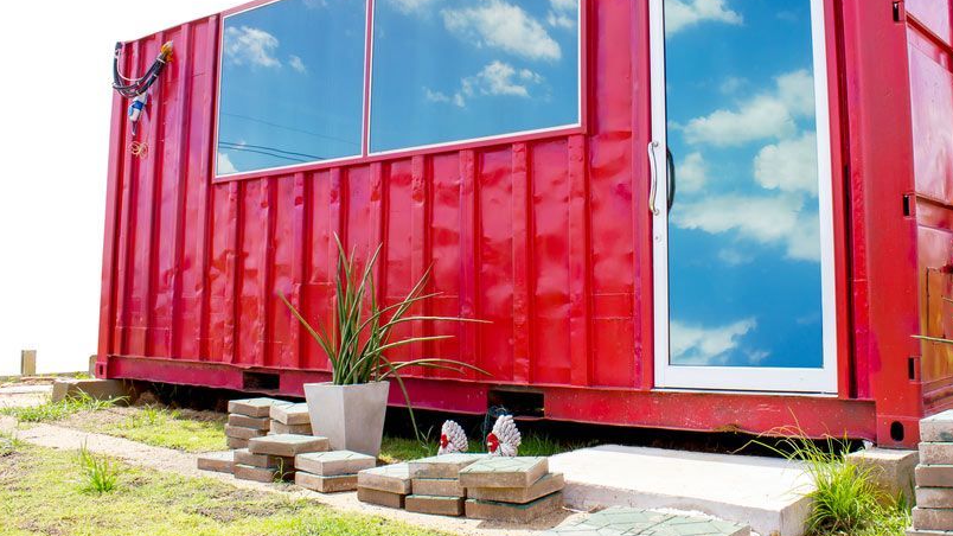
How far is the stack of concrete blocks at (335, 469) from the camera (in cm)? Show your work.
Opposite edges: (294, 465), (376, 465)
True size ~ 40.5 cm
Apparent size = 376 - 294 = 82 px
Focal length ~ 900 px
Distance from the camera = focal length * true size / apparent size = 900 * 40.5 / 82 = 444.5 cm
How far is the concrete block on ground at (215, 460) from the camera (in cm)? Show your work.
Opposite edges: (197, 462), (233, 462)
True size ~ 20.6 cm
Apparent size = 233 - 197 = 36 px
Distance from the camera = focal length * true size / apparent size = 900 * 20.6 / 36 = 515.0 cm
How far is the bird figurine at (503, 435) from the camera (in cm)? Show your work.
Opposite edges: (504, 414), (504, 456)
True size ~ 22.7 cm
Apparent size = 456 - 414 = 42 px
Distance from the camera = focal length * true size / apparent size = 900 * 22.7 / 42 = 486.4 cm
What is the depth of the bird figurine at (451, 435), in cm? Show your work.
Opposite edges: (452, 419), (452, 454)
True size ~ 19.3 cm
Apparent size = 454 - 419 = 35 px
Distance from the camera = focal length * true size / apparent size = 900 * 19.3 / 35 = 496.3 cm
